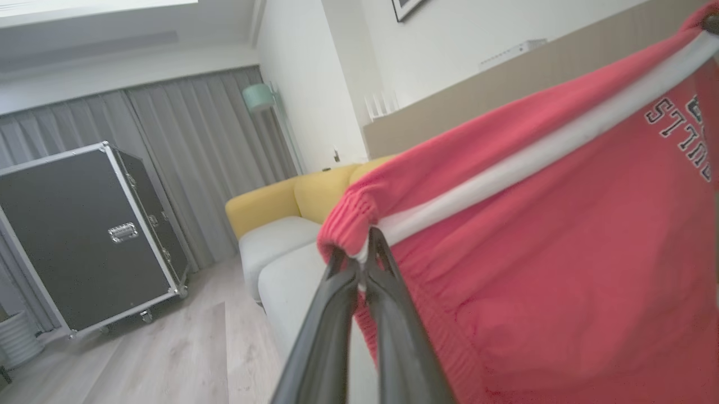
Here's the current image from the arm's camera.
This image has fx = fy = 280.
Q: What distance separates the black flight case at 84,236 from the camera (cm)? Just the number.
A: 174.6
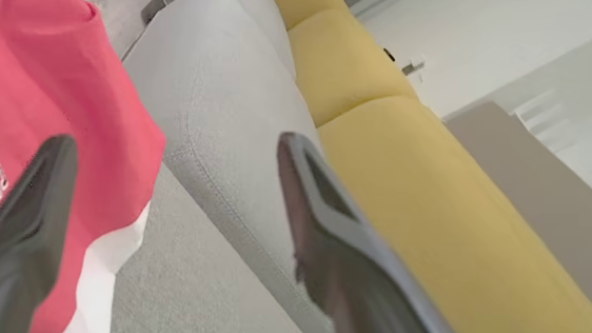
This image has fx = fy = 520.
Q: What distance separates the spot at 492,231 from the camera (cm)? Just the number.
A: 112.0
